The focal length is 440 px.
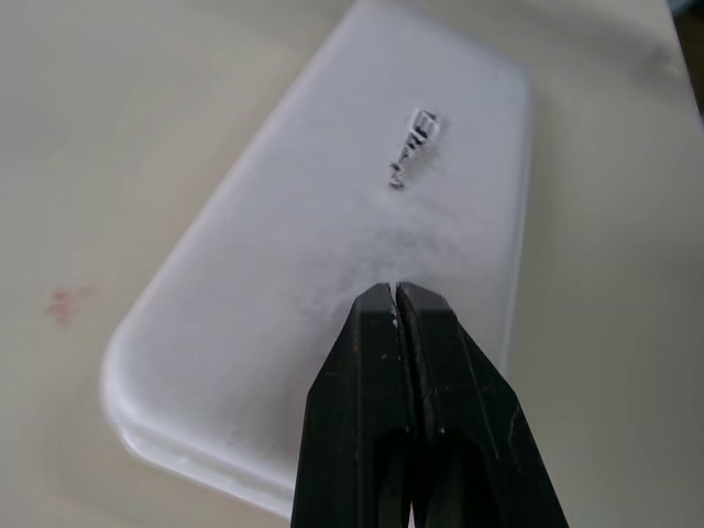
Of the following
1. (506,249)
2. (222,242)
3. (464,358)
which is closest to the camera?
(464,358)

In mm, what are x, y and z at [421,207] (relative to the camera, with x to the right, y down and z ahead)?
(19, -16, 119)

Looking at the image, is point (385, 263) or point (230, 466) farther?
point (385, 263)

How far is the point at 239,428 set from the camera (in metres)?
0.08

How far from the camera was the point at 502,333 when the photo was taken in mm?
112

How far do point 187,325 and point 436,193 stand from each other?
0.242ft

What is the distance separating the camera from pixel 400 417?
59 mm

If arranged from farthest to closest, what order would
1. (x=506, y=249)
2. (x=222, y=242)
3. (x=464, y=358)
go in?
1. (x=506, y=249)
2. (x=222, y=242)
3. (x=464, y=358)

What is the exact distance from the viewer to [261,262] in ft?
0.33

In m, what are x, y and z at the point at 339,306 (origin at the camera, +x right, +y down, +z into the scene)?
(-0.003, 0.009, 0.099)

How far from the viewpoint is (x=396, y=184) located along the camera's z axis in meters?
0.12

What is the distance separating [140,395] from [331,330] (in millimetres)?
40

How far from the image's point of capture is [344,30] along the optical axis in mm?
153

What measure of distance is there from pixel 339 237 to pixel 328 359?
4.4 centimetres

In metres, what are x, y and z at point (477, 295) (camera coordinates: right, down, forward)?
(0.032, 0.008, 0.112)

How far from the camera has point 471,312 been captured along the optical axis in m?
0.11

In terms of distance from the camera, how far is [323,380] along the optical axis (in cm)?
6.5

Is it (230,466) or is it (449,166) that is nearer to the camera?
(230,466)

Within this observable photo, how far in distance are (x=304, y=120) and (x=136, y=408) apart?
3.36 inches

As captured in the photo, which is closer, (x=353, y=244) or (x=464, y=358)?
(x=464, y=358)

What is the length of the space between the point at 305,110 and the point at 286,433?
89mm

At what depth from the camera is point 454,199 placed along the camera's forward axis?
0.406 ft
